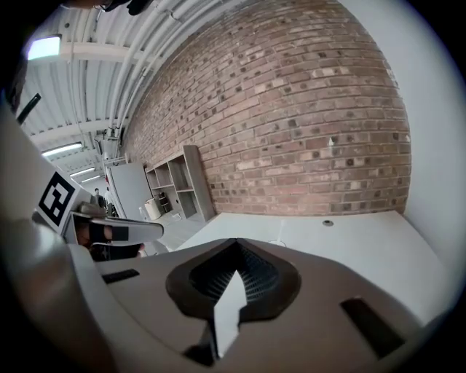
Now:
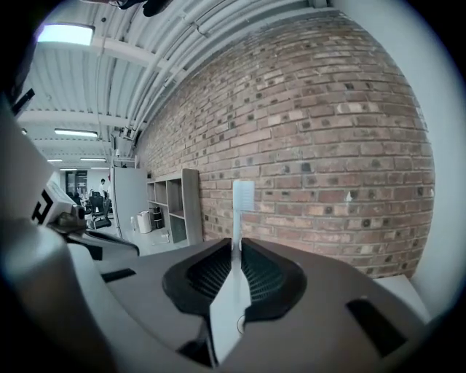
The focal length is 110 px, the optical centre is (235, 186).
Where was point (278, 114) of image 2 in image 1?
[263, 83]
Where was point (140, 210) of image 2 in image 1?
[146, 199]
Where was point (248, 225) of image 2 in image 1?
[252, 181]
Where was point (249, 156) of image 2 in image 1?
[243, 122]
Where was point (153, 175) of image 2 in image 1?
[149, 165]
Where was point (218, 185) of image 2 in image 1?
[218, 153]
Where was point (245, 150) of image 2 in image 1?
[238, 117]
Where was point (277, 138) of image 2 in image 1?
[265, 103]
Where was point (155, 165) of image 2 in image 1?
[149, 155]
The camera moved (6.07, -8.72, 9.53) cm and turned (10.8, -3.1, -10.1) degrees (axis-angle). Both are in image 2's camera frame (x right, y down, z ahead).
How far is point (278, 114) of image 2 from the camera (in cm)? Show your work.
In image 1: (263, 83)
Lens distortion: too large to triangulate
Depth by eye ~ 43.4 cm
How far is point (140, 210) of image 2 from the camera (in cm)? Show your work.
In image 1: (146, 199)
Lens distortion: too large to triangulate
Depth by eye ~ 127.4 cm
